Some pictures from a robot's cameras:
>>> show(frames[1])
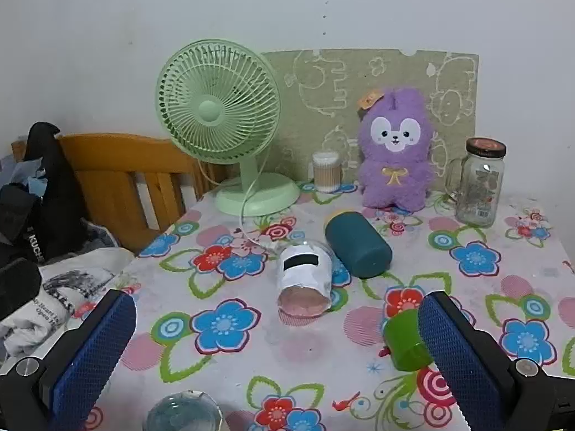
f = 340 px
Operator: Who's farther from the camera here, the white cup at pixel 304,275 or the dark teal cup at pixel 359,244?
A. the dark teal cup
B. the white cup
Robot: A. the dark teal cup
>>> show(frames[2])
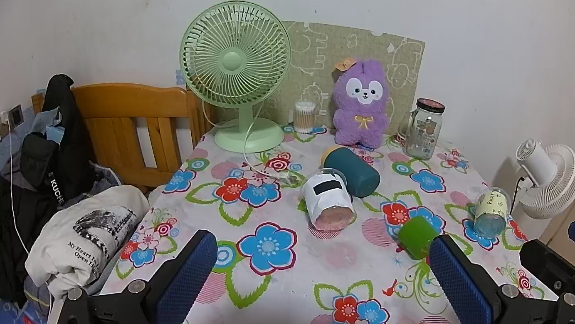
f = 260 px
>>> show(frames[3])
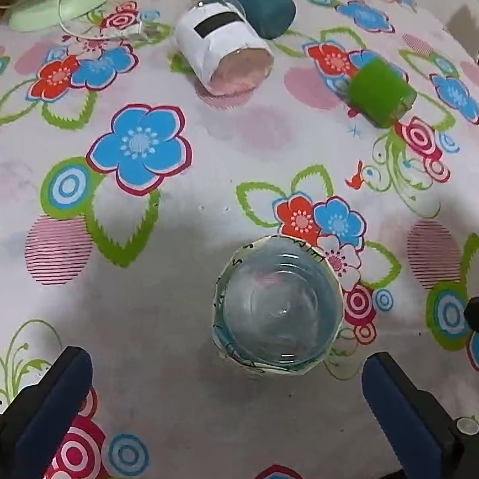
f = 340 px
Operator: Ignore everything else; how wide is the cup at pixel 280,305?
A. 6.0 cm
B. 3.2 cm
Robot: A. 6.0 cm
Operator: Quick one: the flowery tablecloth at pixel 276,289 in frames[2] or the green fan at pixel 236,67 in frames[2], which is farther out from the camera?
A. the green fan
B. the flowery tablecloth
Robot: A. the green fan
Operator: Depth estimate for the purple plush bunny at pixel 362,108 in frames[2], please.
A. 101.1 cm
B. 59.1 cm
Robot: B. 59.1 cm
